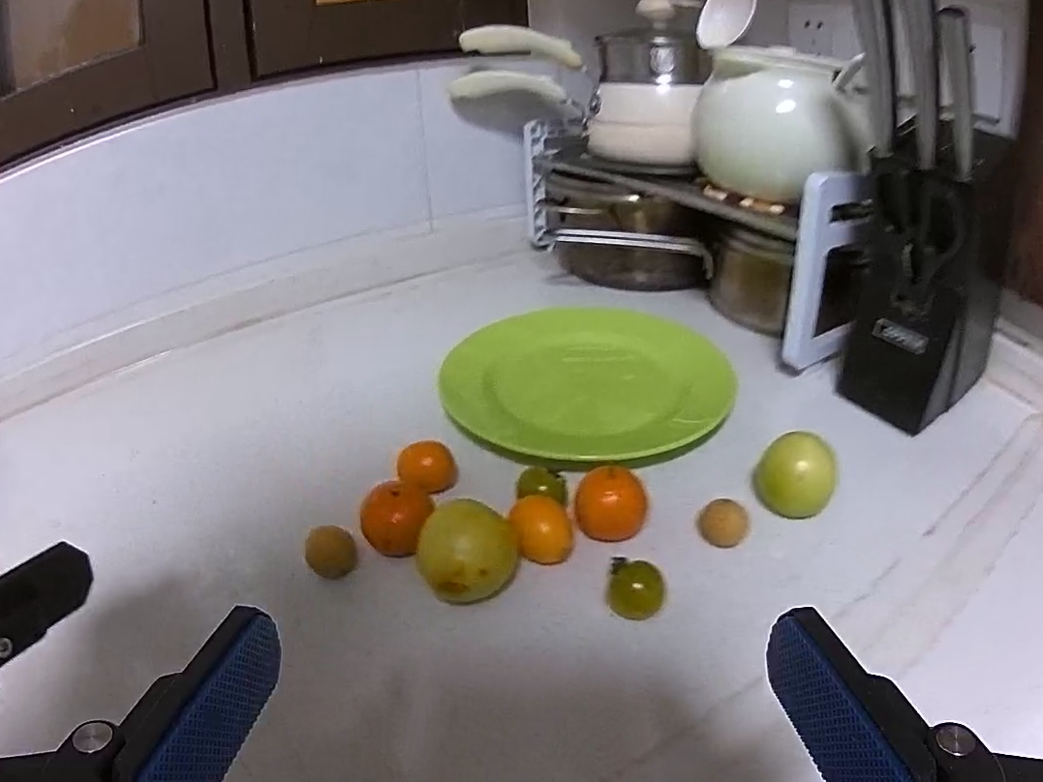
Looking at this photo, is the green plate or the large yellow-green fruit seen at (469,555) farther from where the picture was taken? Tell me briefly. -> The green plate is the farther one.
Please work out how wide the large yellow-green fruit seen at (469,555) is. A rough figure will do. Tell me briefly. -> I'd estimate 5 centimeters.
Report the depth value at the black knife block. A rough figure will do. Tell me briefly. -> 36 centimeters.
